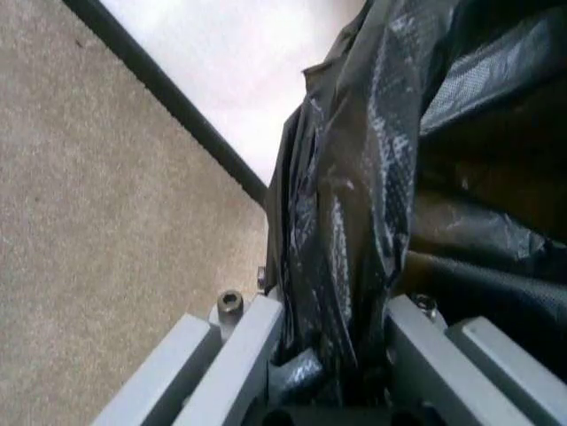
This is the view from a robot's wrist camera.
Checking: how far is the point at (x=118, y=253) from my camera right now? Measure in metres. 0.462 m
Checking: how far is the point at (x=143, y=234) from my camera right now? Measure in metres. 0.499 m
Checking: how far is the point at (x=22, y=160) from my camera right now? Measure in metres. 0.381 m
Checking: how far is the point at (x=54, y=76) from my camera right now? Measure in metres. 0.420 m
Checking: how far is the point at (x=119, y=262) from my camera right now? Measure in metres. 0.462 m
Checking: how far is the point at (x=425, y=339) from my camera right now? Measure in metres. 0.074 m
